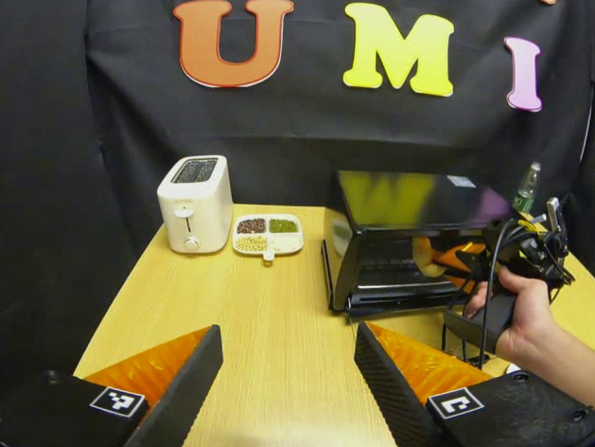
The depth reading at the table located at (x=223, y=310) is 46 centimeters.
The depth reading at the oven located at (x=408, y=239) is 38 centimeters.
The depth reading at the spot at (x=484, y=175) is 84 centimeters.
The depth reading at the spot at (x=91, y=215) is 68 centimeters.
